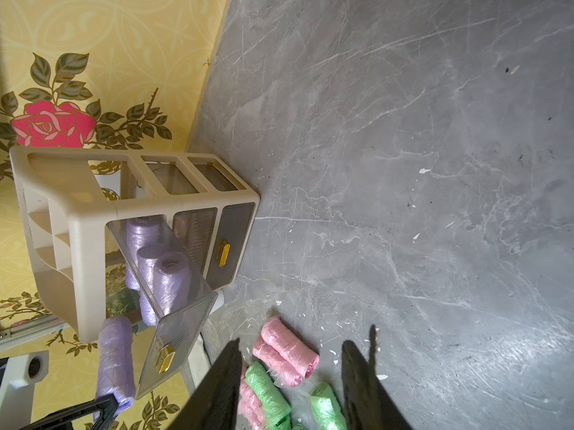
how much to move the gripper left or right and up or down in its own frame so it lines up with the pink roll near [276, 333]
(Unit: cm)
Left: 1.7 cm and down: 26.2 cm.

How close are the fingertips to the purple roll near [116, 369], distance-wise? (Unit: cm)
Approximately 28.9 cm.

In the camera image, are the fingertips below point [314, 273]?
Yes.

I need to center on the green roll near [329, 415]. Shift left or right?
Right.

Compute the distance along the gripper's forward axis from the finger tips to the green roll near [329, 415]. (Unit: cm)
Approximately 13.1 cm.

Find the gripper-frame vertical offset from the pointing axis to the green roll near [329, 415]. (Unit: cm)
Down: 30.8 cm.

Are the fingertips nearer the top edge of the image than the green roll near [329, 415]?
Yes.

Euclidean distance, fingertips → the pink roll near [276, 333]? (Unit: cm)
Approximately 34.4 cm.

